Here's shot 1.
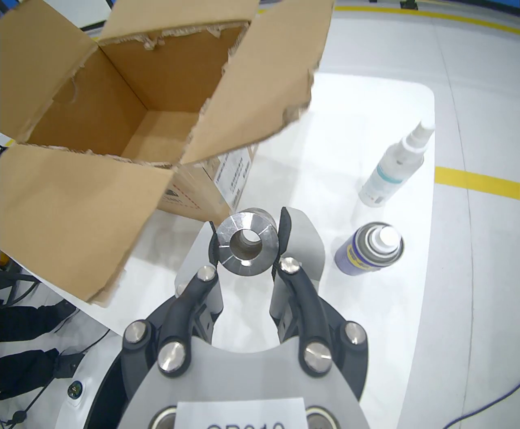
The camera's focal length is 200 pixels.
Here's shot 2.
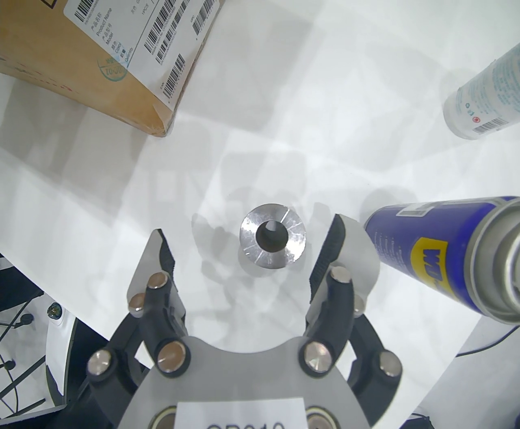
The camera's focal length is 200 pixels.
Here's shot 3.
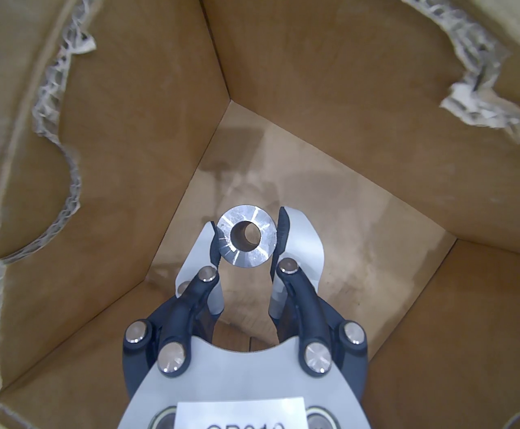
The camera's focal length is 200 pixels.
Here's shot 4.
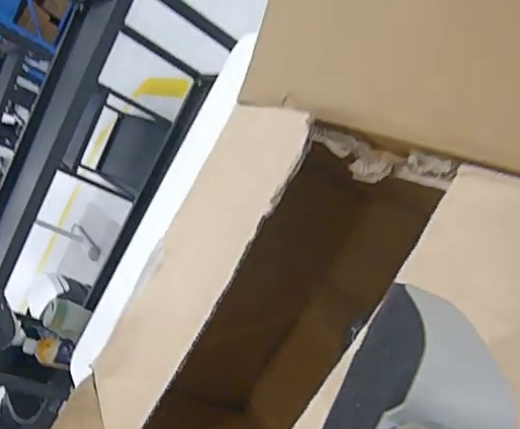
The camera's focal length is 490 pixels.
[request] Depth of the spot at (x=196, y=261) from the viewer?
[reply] 298 millimeters
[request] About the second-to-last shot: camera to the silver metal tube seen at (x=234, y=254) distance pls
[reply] 119 millimeters
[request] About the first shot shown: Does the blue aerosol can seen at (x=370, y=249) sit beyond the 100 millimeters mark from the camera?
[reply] yes
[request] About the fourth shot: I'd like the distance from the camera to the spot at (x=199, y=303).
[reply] 277 millimeters
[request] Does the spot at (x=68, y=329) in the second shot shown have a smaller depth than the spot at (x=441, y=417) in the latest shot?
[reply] no
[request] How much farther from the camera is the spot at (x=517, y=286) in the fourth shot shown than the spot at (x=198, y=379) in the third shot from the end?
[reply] 110 millimeters
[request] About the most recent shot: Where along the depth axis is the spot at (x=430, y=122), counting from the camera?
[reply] 218 millimeters
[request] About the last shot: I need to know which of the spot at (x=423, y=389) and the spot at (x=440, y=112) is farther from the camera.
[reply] the spot at (x=440, y=112)
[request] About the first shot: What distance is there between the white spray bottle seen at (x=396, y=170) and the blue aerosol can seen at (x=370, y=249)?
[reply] 101 millimeters
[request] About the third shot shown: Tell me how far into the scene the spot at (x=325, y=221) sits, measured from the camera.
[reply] 210 millimeters
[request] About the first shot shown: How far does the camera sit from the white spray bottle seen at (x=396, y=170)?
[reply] 208 millimeters
